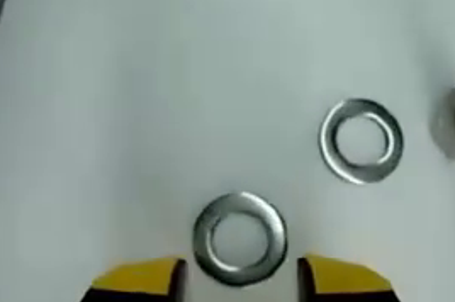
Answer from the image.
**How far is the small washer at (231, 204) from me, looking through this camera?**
Around 13.5 cm.

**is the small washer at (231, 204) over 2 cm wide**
Yes

